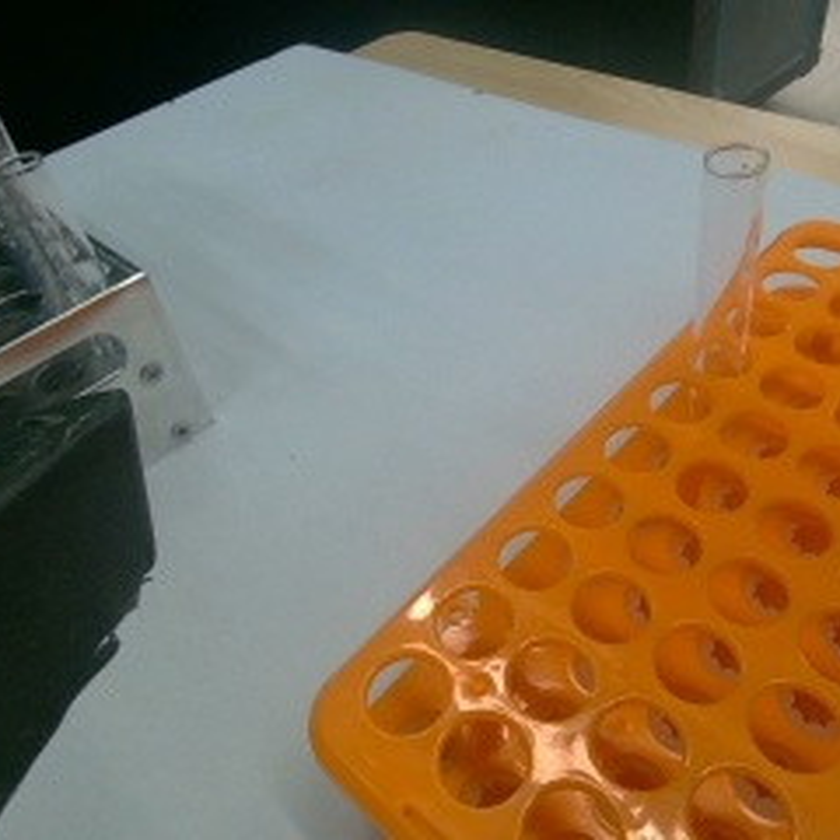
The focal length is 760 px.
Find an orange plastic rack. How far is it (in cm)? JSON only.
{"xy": [677, 666], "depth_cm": 16.6}
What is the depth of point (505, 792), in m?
0.153
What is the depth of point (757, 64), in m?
1.690
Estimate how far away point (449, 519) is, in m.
0.261
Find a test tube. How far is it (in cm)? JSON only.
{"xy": [733, 180], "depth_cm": 17.9}
